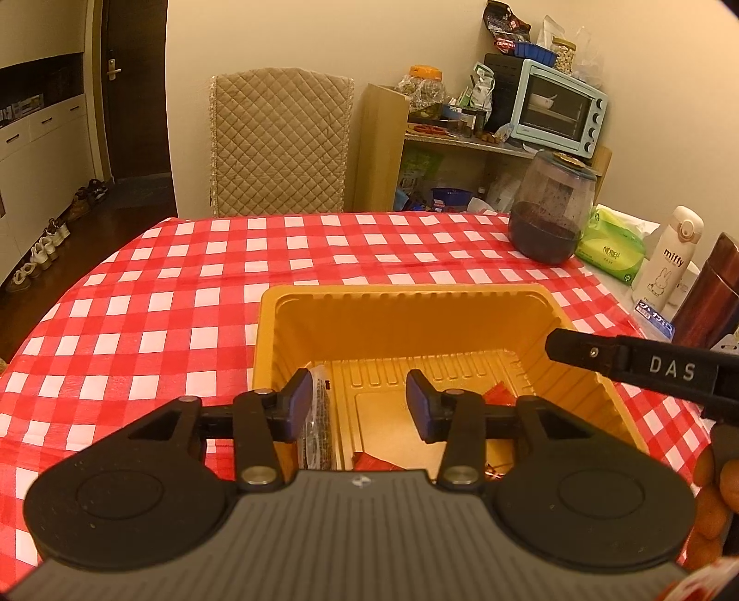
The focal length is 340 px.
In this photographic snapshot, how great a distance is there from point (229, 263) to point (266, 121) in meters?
0.694

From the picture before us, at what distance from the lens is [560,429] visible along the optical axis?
78mm

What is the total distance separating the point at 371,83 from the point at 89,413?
1248 millimetres

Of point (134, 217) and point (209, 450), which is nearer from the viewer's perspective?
point (209, 450)

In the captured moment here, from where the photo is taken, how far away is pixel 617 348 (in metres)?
0.117

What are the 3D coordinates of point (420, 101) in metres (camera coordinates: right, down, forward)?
(0.196, -0.613, 0.976)

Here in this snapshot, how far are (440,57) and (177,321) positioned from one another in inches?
50.14

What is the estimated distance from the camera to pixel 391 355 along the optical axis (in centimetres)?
31.3

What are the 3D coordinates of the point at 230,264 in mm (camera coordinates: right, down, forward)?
(-159, -33, 401)

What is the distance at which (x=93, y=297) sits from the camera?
31.9 centimetres

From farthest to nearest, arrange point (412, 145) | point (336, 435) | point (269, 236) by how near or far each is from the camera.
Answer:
point (412, 145), point (269, 236), point (336, 435)

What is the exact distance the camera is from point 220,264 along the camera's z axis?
0.399 metres

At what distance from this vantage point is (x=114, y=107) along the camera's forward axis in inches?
79.20

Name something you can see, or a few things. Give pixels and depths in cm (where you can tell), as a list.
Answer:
- red-checked tablecloth [185, 287]: 35.7 cm
- brown flask [707, 296]
- yellow plastic tray [407, 296]: 29.1 cm
- dark glass jar [550, 208]
- green tissue pack [610, 250]: 49.5 cm
- quilted chair [277, 144]: 95.3 cm

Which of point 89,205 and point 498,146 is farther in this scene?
point 89,205

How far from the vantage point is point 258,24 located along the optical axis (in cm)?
86.8

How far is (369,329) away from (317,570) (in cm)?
26.1

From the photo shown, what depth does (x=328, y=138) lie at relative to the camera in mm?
986
